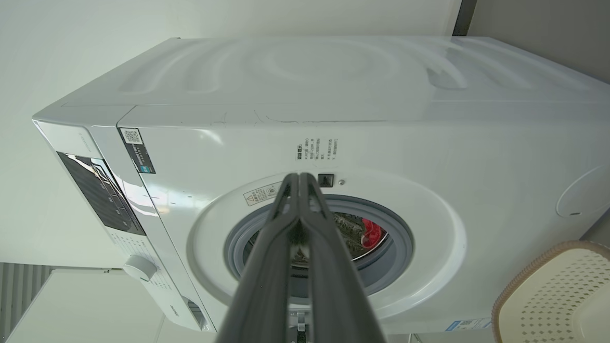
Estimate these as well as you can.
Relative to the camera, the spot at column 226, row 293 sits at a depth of 54.8 cm.
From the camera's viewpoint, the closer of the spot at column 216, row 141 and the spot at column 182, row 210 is the spot at column 216, row 141.
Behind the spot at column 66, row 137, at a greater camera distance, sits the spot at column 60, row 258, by 107.9 cm.
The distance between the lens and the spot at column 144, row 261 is 46.1 cm.
